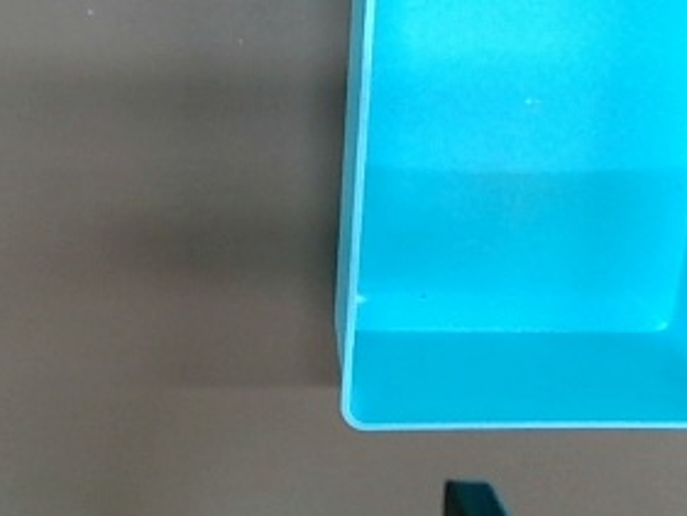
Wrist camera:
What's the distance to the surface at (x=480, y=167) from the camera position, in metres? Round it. Somewhere near 0.59 metres.
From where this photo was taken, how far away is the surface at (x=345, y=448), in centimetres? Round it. The camera is 65 centimetres from the surface at (x=345, y=448).
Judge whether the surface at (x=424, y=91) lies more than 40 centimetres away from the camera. yes
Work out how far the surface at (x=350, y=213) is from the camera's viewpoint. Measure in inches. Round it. I'd estimate 20 inches.
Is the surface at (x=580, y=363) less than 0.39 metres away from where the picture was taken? no
